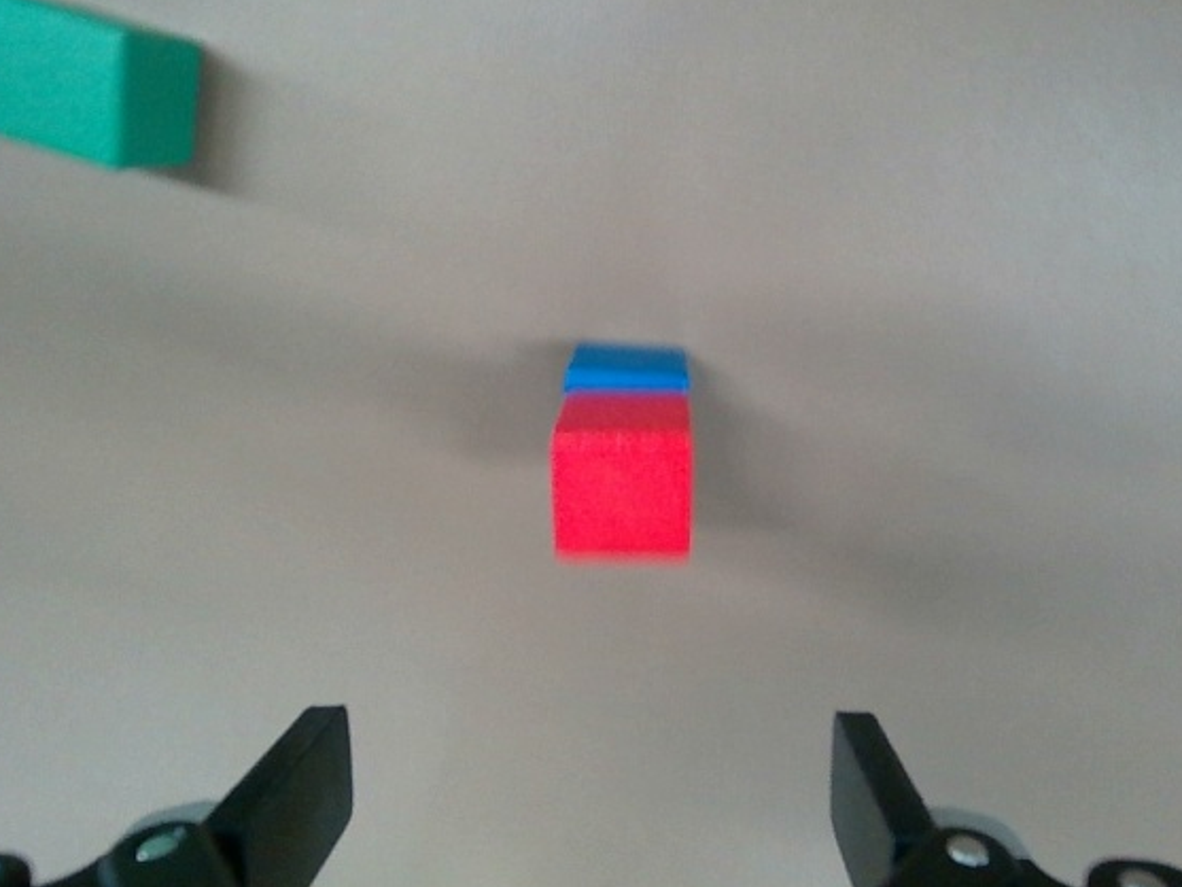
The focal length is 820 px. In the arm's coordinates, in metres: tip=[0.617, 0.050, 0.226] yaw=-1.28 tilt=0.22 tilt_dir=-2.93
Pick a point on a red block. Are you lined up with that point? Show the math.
Red block: pixel (622, 489)
Going straight down, the gripper lands at: (625, 483)
Error right in the picture ≈ -0.001 m
Error up in the picture ≈ -0.002 m
Picture right, in the arm's axes = (cos(yaw), sin(yaw)) = (cos(-1.28), sin(-1.28)) = (0.287, -0.958)
Picture up, in the arm's axes = (-sin(yaw), cos(yaw)) = (0.958, 0.287)
Move = error right · picture right + error up · picture up = -0.001 · (0.287, -0.958) + (-0.002) · (0.958, 0.287) = (-0.002, 0.000) m
Goal = tip + move = (0.617, 0.050) + (-0.002, 0.000) = (0.615, 0.050) m
Distance to move = √((-0.002)² + 0.000²) = 0.002 m
Lined up (within 0.02 m)? 0.002 < 0.02, so yes
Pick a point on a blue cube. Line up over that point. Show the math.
Blue cube: pixel (627, 368)
Going straight down, the gripper lands at: (625, 483)
Error right in the picture ≈ -0.001 m
Error up in the picture ≈ 0.025 m
Picture right, in the arm's axes = (cos(yaw), sin(yaw)) = (cos(-1.28), sin(-1.28)) = (0.287, -0.958)
Picture up, in the arm's axes = (-sin(yaw), cos(yaw)) = (0.958, 0.287)
Move = error right · picture right + error up · picture up = -0.001 · (0.287, -0.958) + 0.025 · (0.958, 0.287) = (0.024, 0.008) m
Goal = tip + move = (0.617, 0.050) + (0.024, 0.008) = (0.641, 0.058) m
Distance to move = √(0.024² + 0.008²) = 0.025 m
Lined up before the move (within 0.02 m)? 0.025 ≥ 0.02, so no
